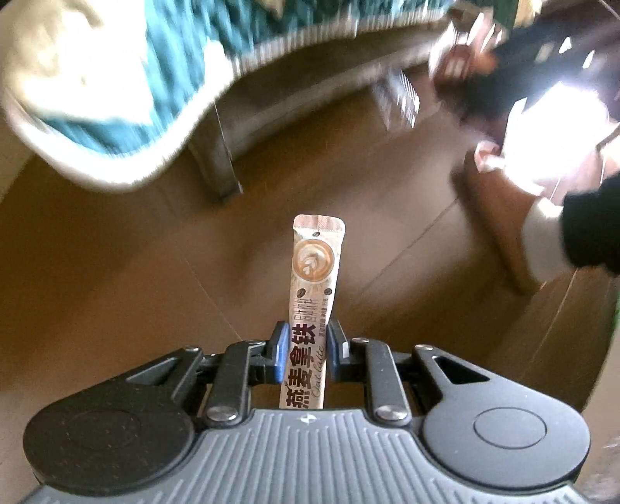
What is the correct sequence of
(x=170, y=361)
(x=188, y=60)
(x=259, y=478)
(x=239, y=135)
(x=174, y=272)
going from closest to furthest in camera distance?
(x=259, y=478) < (x=170, y=361) < (x=188, y=60) < (x=239, y=135) < (x=174, y=272)

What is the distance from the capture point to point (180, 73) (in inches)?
5.04

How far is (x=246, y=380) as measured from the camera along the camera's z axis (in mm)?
75

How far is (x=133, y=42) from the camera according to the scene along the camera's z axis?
0.277ft

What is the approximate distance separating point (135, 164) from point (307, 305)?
113mm

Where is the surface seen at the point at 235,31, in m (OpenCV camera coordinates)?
(-0.047, -0.157, 0.150)

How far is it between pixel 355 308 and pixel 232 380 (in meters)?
0.282

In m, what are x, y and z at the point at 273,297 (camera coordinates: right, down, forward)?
(-0.035, 0.043, 0.339)

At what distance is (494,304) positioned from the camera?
35.7 cm

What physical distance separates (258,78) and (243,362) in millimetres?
311

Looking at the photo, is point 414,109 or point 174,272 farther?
point 414,109

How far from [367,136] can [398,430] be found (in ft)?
1.392

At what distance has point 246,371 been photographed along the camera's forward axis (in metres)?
0.081

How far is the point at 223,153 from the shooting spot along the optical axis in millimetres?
289

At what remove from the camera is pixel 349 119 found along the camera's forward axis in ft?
1.345

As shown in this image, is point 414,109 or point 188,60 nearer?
point 188,60

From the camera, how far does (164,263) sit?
1.112 ft
